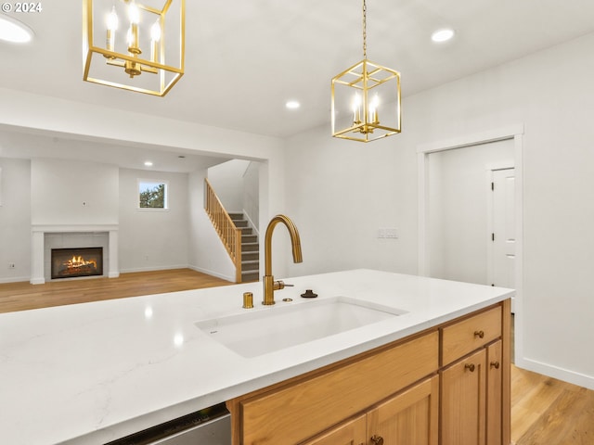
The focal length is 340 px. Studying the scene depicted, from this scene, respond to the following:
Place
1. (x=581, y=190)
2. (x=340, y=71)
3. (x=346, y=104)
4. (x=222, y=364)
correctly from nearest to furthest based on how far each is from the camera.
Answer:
(x=222, y=364)
(x=581, y=190)
(x=340, y=71)
(x=346, y=104)

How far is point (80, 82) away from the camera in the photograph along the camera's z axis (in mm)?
3238

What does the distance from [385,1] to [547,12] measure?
1093mm

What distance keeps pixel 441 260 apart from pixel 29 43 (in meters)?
4.24

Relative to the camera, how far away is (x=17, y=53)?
2709mm

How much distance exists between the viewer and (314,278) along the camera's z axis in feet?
6.59

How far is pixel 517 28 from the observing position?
2379mm

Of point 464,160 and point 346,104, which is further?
point 464,160

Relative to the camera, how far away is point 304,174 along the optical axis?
16.5ft

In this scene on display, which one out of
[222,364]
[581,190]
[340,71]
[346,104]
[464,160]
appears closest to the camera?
[222,364]

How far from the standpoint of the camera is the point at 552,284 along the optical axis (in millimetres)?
2623

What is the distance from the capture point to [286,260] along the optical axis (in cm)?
551

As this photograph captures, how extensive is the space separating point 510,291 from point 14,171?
8.81 m

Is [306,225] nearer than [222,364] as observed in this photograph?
No

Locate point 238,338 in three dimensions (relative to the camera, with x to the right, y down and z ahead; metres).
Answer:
(-0.22, 0.43, 1.24)

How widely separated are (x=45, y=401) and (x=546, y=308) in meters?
3.19

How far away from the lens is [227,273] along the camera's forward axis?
23.0 ft

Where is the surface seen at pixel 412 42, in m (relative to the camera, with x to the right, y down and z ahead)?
(0.88, -1.37, 2.56)

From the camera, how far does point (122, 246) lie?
27.0 feet

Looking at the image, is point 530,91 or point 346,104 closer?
point 530,91

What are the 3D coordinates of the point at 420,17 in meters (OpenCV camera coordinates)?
(0.82, -1.37, 2.24)

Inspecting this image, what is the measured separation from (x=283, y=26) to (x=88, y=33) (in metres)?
1.70

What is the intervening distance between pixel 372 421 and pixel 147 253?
28.2 ft
